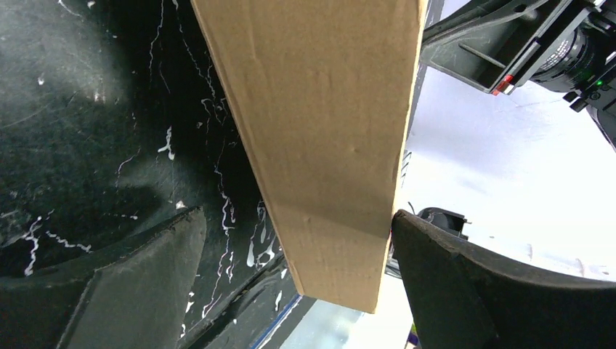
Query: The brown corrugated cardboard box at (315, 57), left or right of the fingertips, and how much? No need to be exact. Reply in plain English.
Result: My estimate is 6 mm to the right.
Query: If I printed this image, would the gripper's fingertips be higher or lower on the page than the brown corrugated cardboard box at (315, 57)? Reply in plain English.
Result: In the image, the gripper's fingertips appear lower than the brown corrugated cardboard box at (315, 57).
